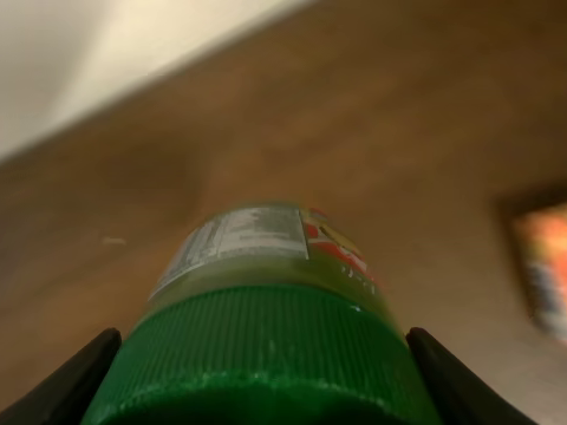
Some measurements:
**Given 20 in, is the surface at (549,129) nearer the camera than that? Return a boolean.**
True

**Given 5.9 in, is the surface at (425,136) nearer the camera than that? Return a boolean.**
False

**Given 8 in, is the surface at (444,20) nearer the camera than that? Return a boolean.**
False

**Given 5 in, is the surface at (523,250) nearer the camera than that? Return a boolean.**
False

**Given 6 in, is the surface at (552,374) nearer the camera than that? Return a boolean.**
False

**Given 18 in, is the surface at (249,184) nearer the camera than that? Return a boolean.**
True

